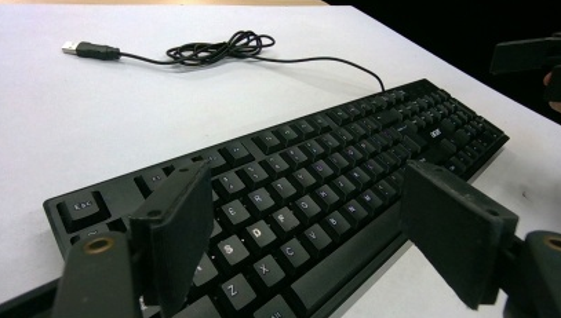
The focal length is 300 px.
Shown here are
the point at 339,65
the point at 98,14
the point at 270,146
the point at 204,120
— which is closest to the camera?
the point at 270,146

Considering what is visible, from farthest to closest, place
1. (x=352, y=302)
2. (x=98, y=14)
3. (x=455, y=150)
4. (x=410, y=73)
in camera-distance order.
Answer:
(x=410, y=73) → (x=98, y=14) → (x=455, y=150) → (x=352, y=302)

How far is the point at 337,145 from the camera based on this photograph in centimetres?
23.7

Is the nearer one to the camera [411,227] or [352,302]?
[411,227]

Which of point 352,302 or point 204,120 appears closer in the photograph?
point 352,302

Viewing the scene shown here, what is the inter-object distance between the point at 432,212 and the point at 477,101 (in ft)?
1.50

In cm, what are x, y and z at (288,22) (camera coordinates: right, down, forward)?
(1.3, -21.4, 46.7)

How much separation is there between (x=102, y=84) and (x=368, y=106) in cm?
24.1

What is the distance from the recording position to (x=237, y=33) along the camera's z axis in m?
0.34

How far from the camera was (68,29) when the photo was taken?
0.30 meters

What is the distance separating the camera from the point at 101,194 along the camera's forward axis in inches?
6.24

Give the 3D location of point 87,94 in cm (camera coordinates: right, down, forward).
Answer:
(-15.3, -5.1, 23.7)

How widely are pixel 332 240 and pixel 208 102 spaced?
16.7 cm

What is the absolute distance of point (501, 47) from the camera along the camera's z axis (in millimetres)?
243

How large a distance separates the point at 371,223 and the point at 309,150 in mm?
68

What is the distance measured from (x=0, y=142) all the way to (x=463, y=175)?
35.1cm

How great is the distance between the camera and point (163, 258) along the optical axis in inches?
2.67

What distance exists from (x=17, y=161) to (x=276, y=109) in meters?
0.20

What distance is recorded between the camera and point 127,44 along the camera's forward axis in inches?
11.98

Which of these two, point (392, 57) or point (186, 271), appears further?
point (392, 57)

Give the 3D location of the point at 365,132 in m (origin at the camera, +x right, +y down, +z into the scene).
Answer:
(0.075, -0.023, 0.263)

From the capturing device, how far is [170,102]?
0.26m

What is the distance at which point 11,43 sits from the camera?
257 mm
